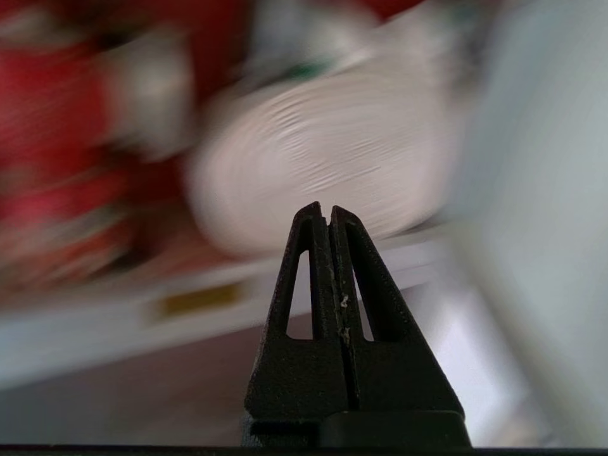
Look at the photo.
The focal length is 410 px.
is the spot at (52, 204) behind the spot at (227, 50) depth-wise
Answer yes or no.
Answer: No.
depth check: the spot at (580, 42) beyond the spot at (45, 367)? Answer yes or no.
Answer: No.
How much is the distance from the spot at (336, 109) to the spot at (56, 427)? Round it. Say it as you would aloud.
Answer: Seventeen inches.
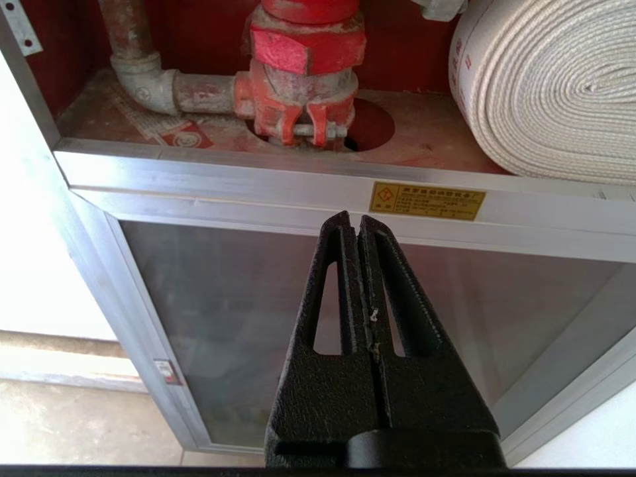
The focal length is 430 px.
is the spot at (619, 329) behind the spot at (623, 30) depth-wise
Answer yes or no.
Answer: Yes.
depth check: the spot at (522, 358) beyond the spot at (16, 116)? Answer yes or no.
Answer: Yes.
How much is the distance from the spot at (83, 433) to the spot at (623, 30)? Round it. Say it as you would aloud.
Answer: Fifty-two inches.
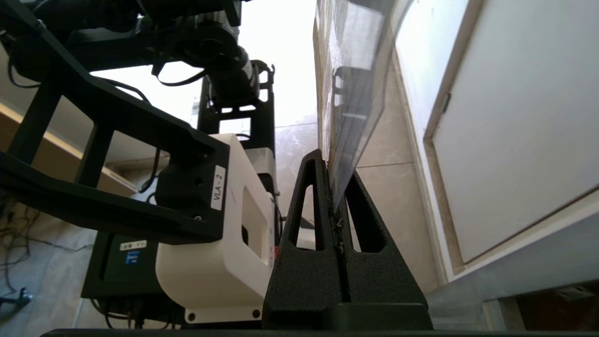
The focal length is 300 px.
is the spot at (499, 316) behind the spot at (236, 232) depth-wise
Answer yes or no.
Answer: Yes.
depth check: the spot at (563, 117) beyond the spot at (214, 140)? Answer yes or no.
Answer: Yes.
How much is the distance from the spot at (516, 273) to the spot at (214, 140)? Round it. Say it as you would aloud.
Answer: Thirteen inches.
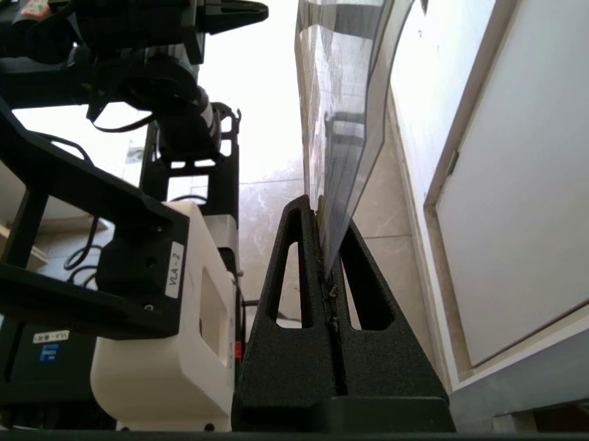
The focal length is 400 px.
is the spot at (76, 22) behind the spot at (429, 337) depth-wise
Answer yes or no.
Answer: No.
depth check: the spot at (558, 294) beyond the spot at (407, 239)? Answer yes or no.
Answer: No.
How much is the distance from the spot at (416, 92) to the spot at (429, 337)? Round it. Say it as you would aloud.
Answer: Thirty-one inches.
